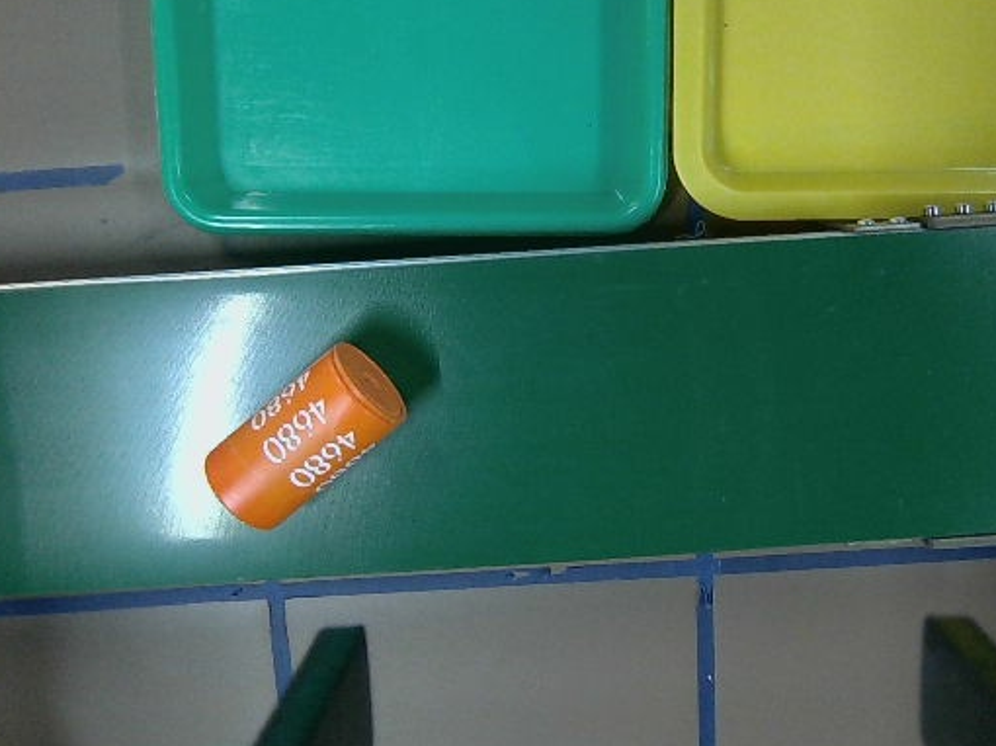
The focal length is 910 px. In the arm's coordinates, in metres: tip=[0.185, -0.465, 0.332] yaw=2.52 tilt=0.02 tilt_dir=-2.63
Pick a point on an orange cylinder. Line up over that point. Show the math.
Orange cylinder: pixel (340, 407)
Going straight down, the gripper lands at: (595, 383)
Error right in the image ≈ -0.112 m
Error up in the image ≈ -0.003 m
Image right, in the arm's axes = (cos(yaw), sin(yaw)) = (cos(2.52), sin(2.52)) = (-0.813, 0.582)
Image up, in the arm's axes = (-sin(yaw), cos(yaw)) = (-0.582, -0.813)
Move = error right · image right + error up · image up = -0.112 · (-0.813, 0.582) + (-0.003) · (-0.582, -0.813) = (0.093, -0.063) m
Target = tip + move = (0.185, -0.465) + (0.093, -0.063) = (0.278, -0.528) m
Distance to move = √(0.093² + (-0.063)²) = 0.112 m
Lined up already (within 0.02 m)? 0.112 ≥ 0.02, so no
